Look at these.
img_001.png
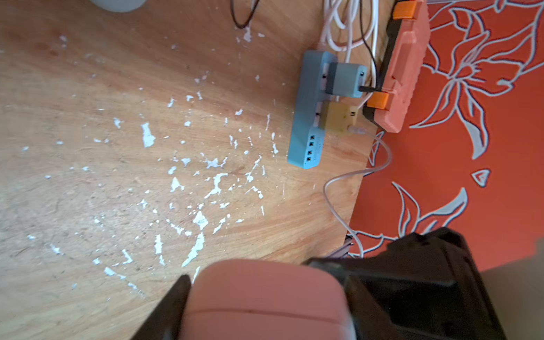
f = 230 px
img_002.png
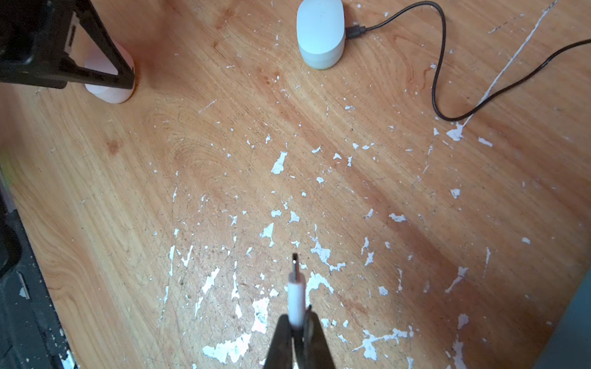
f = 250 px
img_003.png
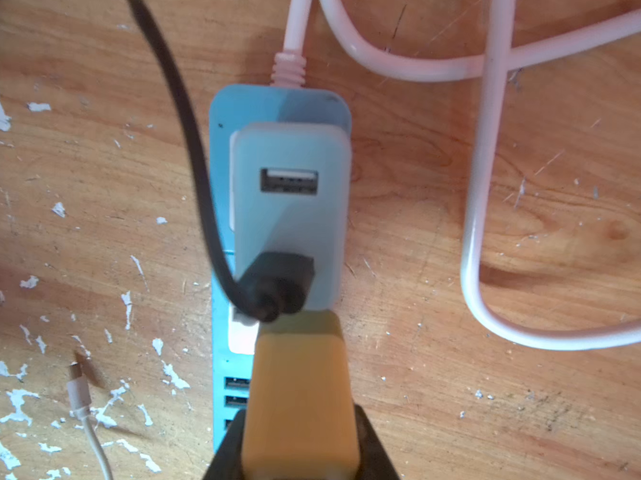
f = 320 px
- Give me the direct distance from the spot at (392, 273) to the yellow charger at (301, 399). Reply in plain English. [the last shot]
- Estimated: 10 centimeters.
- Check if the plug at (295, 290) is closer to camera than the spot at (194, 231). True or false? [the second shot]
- True
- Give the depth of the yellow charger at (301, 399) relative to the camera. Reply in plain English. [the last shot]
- The yellow charger at (301, 399) sits about 7 centimeters away.
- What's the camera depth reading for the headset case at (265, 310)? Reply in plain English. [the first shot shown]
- Estimated at 7 centimeters.
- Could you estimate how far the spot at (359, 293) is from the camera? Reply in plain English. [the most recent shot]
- Roughly 16 centimeters from the viewpoint.
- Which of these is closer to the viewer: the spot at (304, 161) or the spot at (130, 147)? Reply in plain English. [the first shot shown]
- The spot at (130, 147) is closer to the camera.
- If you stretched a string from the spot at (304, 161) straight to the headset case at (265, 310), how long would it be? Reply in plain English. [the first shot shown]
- Around 29 centimeters.
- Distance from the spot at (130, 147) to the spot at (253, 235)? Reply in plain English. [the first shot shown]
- Just about 22 centimeters.
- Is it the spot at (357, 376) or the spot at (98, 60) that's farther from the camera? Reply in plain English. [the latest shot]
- The more distant is the spot at (357, 376).
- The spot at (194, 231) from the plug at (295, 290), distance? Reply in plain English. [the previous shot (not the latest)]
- Straight line: 16 centimeters.
